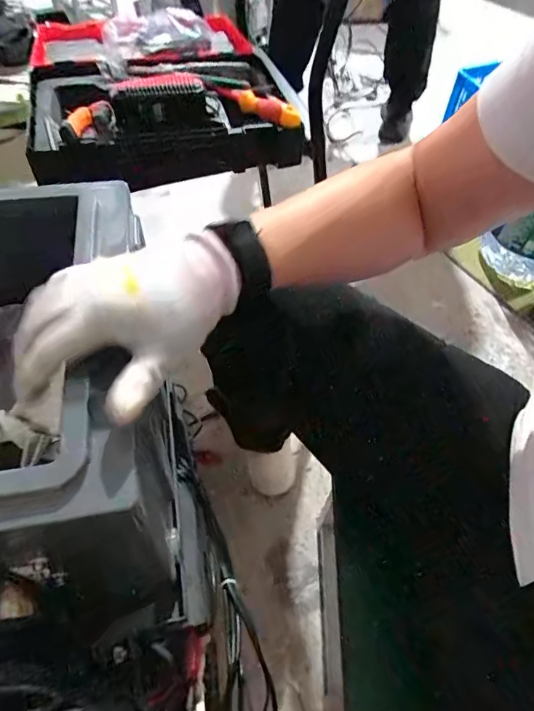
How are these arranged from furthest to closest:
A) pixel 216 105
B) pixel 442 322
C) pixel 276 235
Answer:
pixel 442 322 → pixel 216 105 → pixel 276 235

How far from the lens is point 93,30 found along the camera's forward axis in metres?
0.877

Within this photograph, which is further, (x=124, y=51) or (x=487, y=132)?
(x=124, y=51)

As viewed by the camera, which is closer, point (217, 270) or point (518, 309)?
point (217, 270)

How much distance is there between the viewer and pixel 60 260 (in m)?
0.487

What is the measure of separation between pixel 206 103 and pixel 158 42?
0.612 ft

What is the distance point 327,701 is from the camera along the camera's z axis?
25.63 inches

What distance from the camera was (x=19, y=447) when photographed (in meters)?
0.345

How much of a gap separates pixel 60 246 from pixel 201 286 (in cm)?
24.3

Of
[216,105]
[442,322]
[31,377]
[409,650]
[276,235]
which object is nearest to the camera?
[31,377]

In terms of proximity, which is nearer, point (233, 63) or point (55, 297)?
point (55, 297)

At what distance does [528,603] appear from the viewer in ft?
0.996

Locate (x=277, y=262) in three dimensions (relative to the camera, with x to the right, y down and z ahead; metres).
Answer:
(0.007, -0.065, 0.329)

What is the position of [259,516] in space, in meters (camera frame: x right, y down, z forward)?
(-0.014, 0.286, 0.827)

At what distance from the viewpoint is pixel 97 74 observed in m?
0.707

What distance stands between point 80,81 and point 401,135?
1280 millimetres

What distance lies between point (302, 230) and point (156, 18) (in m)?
0.641

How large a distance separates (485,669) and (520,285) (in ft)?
3.368

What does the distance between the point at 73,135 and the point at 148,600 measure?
1.712 feet

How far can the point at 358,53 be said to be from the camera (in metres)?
1.801

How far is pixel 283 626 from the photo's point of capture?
733 mm

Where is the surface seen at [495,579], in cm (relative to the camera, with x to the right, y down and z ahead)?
(21.1, 20.7, 43.1)

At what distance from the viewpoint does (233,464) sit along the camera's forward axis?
0.831m
